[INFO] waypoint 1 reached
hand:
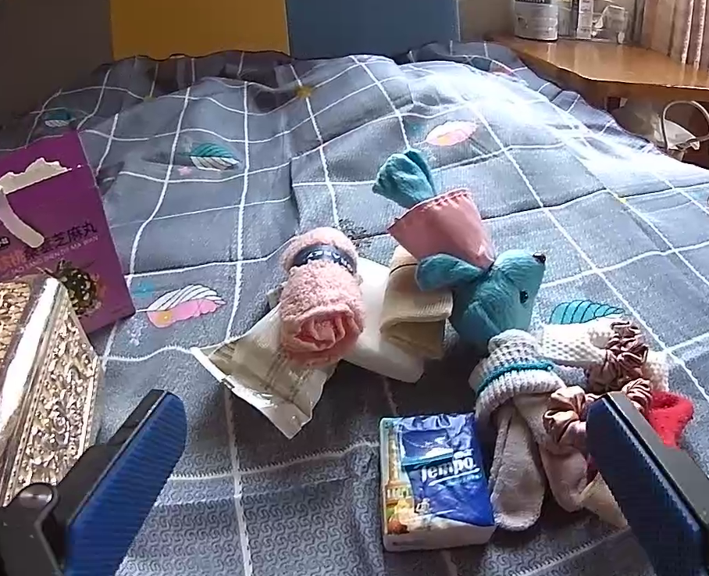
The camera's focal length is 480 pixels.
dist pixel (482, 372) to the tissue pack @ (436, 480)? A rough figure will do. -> 77 mm
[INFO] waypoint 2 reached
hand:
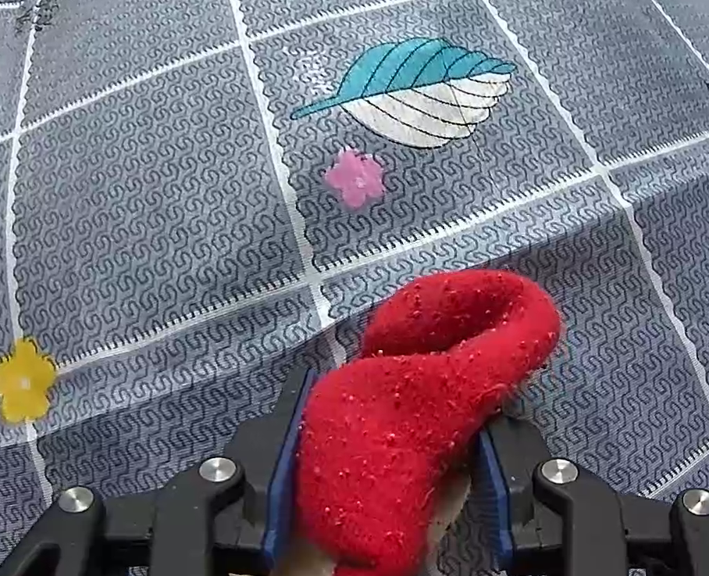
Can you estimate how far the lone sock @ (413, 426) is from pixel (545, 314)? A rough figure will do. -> 42 mm
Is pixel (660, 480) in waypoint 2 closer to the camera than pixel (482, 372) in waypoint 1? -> yes
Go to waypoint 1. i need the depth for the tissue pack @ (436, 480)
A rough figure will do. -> 222 mm
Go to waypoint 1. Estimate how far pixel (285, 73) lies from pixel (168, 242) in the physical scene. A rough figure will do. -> 527 mm
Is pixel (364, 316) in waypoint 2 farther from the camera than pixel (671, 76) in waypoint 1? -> no
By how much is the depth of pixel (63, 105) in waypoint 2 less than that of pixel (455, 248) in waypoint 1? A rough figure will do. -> 137 mm
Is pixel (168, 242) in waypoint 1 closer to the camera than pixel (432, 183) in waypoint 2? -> no
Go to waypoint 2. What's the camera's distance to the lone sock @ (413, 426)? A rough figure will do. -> 93 mm
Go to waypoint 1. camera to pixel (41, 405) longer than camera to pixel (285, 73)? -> no
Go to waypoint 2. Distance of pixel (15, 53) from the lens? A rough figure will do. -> 173 mm
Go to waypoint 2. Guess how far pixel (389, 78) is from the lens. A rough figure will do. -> 162 mm
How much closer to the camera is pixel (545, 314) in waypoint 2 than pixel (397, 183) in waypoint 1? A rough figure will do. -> 208 mm
